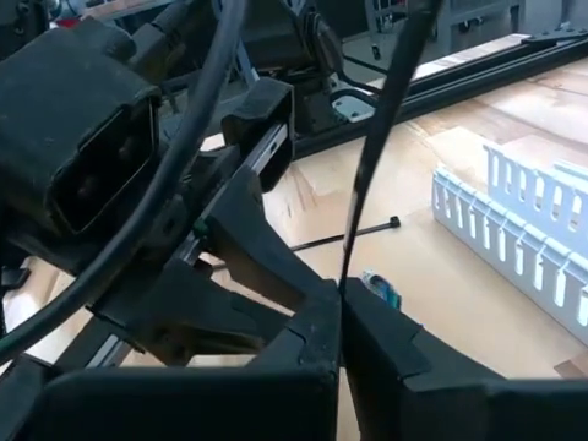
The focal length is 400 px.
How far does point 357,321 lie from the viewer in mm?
83

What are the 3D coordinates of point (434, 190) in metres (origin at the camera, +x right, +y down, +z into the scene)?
(0.103, -0.022, 0.291)

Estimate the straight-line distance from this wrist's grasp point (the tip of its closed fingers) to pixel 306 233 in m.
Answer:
0.228

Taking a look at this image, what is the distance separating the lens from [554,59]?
48.4 centimetres

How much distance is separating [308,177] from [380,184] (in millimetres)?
82

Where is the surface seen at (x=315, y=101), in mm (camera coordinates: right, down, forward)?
(24, -132, 441)

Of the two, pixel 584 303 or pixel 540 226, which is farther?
pixel 540 226

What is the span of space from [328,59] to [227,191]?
317 mm

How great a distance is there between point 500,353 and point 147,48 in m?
0.213

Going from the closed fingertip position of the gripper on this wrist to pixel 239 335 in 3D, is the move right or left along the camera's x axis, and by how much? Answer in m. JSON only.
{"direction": "left", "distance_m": 0.032}

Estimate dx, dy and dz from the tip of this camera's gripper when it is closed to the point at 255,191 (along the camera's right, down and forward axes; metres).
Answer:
(-0.028, -0.031, 0.058)

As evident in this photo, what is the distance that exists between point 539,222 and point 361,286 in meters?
0.226

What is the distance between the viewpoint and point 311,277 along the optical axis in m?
0.151

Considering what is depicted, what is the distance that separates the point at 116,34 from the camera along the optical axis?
0.121 m

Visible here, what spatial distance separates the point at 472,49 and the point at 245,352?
2.122ft

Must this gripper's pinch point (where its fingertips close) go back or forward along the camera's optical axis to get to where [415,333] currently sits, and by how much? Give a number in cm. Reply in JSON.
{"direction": "back", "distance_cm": 3.7}

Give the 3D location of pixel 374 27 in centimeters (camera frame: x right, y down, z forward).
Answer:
(72.3, -173.8, 357.1)

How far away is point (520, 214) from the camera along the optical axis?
0.284 m

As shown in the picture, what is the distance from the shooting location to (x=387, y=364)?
0.066 metres

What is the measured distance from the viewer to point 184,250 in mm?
157

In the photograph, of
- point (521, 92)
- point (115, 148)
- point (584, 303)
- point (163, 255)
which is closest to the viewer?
point (115, 148)

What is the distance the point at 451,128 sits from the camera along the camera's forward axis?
426mm

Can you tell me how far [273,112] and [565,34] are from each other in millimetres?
532

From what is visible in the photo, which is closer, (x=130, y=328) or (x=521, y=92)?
(x=130, y=328)

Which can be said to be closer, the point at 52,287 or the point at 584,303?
the point at 584,303

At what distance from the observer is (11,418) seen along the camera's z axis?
11.3 centimetres

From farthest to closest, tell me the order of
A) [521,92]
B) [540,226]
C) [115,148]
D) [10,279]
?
[521,92] → [10,279] → [540,226] → [115,148]
